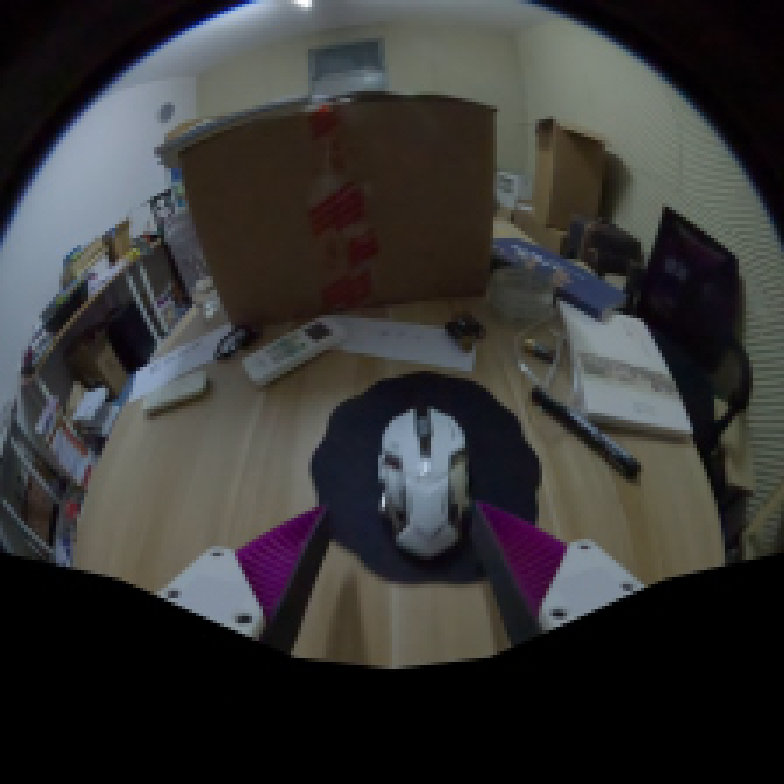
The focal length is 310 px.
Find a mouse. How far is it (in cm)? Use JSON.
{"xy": [421, 460], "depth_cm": 21.9}
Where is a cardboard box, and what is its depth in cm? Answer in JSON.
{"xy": [299, 208], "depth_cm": 31.8}
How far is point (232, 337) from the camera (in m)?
0.411
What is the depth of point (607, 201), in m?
1.389
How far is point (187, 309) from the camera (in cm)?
214.7
